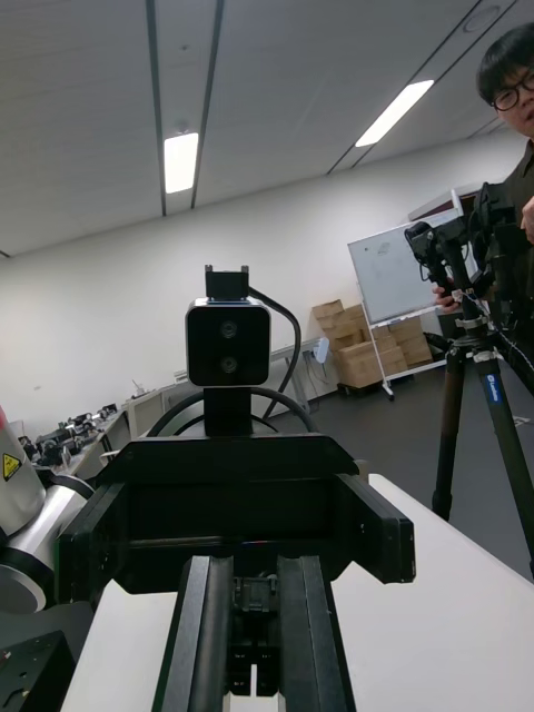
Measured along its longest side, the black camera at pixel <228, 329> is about 6.0 cm.
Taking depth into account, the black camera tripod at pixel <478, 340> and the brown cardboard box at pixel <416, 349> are 428.2 cm apart.
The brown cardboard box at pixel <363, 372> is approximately 31.9 cm in width.
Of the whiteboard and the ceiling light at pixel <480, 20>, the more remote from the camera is the whiteboard.
